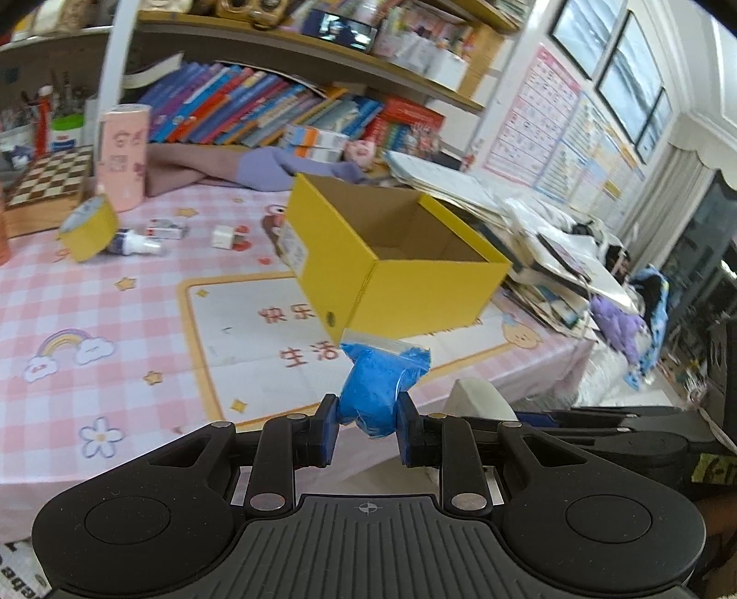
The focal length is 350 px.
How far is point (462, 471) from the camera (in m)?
0.071
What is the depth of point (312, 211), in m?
0.393
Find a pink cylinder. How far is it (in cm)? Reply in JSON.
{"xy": [124, 136], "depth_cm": 34.0}
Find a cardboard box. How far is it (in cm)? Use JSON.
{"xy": [397, 284], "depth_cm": 34.0}
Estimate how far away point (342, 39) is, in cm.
55.1
